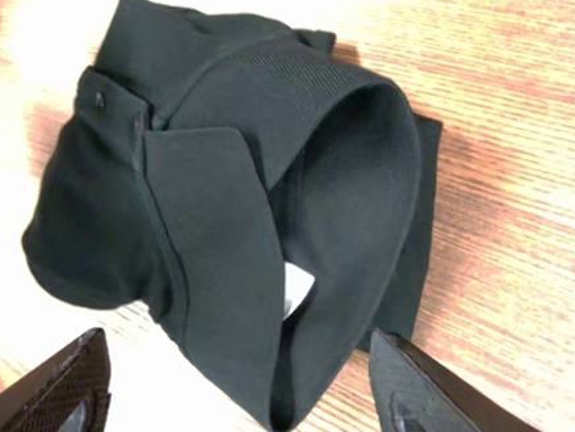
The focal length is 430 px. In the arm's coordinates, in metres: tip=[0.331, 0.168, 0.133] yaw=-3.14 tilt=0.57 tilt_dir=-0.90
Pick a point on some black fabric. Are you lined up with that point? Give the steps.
Black fabric: at (234, 168)
Spot straight below the gripper: (342, 269)
Error right in the image ≈ -0.050 m
Error up in the image ≈ 0.048 m
Image right, in the arm's axes = (cos(yaw), sin(yaw)) = (cos(-3.14), sin(-3.14)) = (-1.000, -0.002)
Image up, in the arm's axes = (-sin(yaw), cos(yaw)) = (0.002, -1.000)
Move = error right × image right + error up × image up = -0.050 × (-1.000, -0.002) + 0.048 × (0.002, -1.000) = (0.050, -0.048) m
Goal = tip + move = (0.331, 0.168) + (0.050, -0.048) = (0.381, 0.120) m
Length of the move = √(0.050² + (-0.048)²) = 0.069 m
Lined up (within 0.02 m)? 0.069 ≥ 0.02, so no
